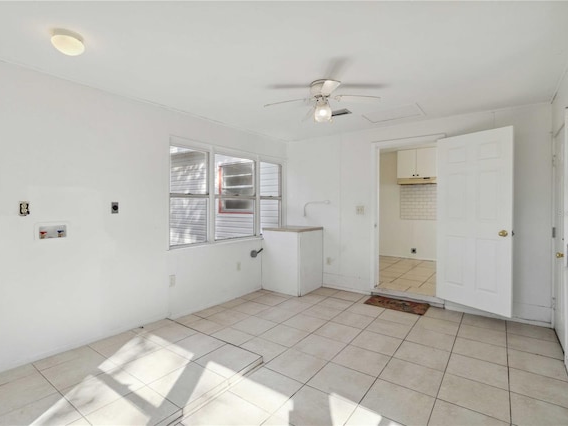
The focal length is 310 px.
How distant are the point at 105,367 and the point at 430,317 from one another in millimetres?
3312

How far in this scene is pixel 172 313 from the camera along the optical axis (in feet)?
11.4

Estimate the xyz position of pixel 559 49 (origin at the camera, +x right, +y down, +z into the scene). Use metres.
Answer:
(1.91, -1.13, 2.22)

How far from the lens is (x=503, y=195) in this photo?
333 centimetres

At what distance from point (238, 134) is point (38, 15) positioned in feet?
8.93

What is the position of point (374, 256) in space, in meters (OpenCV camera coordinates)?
(1.29, 0.63, 4.50)

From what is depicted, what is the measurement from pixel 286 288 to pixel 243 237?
3.17 feet

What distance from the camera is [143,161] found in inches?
126

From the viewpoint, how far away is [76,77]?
8.44ft

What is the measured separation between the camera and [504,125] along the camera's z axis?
3.58m

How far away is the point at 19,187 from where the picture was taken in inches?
92.4

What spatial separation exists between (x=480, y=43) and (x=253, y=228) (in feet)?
11.4

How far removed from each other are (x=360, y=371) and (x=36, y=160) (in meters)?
3.09

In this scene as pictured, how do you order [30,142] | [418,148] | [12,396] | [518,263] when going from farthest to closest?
1. [418,148]
2. [518,263]
3. [30,142]
4. [12,396]

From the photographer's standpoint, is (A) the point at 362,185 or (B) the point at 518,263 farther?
(A) the point at 362,185

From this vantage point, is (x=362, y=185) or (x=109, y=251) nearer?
(x=109, y=251)

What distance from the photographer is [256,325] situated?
3.32m

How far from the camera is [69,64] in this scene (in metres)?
2.35

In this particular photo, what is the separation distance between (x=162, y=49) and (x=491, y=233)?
3.62 metres

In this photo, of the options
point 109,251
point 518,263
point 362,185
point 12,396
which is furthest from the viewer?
point 362,185

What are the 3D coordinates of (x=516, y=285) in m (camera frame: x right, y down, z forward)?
(2.57, 0.80, 3.53)

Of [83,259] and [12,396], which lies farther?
[83,259]

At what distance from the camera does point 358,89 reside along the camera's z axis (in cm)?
292
